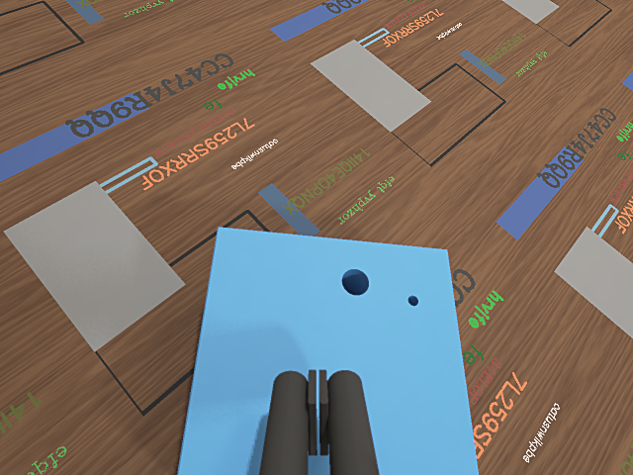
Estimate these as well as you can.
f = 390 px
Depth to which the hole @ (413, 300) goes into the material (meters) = 0.005m
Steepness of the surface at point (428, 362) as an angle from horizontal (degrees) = 0°
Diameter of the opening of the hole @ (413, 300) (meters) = 0.004m
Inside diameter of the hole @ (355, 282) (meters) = 0.012m
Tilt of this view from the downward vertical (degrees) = 28°
